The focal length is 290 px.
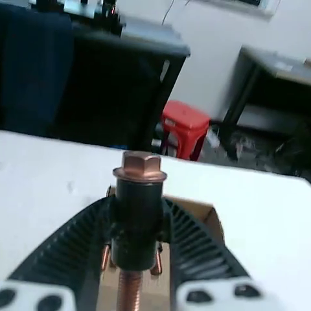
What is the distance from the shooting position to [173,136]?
5.296ft

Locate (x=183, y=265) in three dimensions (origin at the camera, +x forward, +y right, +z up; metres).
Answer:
(0.088, 0.008, -0.033)

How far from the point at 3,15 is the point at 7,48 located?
0.188 feet

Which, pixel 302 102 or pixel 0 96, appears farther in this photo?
pixel 302 102

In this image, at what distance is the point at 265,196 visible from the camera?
574 millimetres

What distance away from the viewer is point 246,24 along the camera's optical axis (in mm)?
2058

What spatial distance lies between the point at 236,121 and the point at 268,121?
30.5 centimetres

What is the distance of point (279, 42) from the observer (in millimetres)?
2168

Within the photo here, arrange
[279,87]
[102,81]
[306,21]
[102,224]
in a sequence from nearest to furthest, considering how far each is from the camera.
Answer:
[102,224] < [102,81] < [306,21] < [279,87]

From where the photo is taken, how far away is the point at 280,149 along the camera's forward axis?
258.0cm

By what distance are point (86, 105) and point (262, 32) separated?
6.033 ft

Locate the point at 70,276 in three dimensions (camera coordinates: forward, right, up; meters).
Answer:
(0.083, -0.024, -0.035)

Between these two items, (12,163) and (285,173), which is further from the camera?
(285,173)

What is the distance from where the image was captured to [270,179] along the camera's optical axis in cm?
63.6

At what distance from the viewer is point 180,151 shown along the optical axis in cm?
161.8

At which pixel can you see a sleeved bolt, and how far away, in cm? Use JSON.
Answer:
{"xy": [140, 195], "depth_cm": 11.6}

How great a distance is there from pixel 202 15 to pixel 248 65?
1.725 feet

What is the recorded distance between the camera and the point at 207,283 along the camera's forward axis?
0.081 m
